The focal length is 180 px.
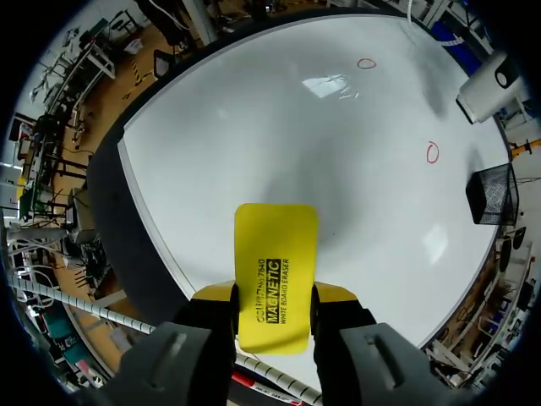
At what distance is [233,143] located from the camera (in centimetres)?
17.8

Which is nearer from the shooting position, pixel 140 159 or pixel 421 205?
pixel 421 205

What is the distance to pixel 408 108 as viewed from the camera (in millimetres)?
169

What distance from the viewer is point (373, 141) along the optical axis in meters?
0.17

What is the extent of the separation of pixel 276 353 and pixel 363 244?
0.13 meters

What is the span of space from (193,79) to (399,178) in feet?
0.99

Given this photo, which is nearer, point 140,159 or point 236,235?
point 236,235

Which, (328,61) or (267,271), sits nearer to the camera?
(267,271)

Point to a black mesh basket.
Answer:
(492, 193)

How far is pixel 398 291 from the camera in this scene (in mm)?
160

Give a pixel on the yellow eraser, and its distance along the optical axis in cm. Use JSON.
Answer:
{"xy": [276, 271], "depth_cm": 9.0}

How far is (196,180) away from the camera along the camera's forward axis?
17.9cm

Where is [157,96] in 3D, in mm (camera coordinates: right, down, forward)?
(-180, -170, 191)

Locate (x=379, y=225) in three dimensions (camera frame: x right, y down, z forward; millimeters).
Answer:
(111, 20, 166)

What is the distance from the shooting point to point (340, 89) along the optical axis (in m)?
0.18

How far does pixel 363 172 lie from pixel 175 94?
269 millimetres

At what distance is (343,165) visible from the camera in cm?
17.1

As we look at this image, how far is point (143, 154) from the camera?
0.19m

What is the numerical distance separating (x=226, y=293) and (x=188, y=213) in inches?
4.81
